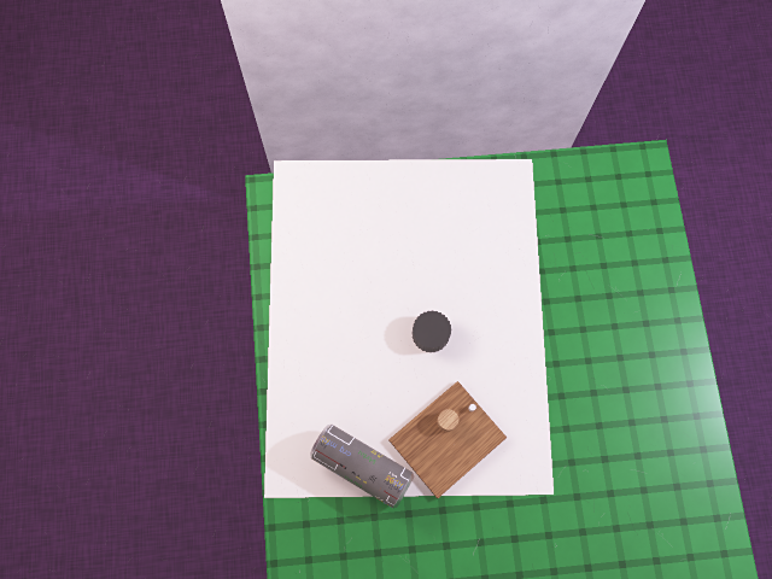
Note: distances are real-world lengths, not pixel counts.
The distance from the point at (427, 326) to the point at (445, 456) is 178 mm.
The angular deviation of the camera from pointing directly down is 16 degrees.
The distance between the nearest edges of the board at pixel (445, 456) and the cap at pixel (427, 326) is 50 mm.
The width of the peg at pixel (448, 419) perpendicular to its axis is 28 mm.
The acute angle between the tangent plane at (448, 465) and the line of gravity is 90 degrees.
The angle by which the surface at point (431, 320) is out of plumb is 90 degrees.
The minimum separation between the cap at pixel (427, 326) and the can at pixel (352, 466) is 154 mm.
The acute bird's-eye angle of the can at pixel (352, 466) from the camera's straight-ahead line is 62 degrees.
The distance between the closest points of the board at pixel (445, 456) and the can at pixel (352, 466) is 9 mm.
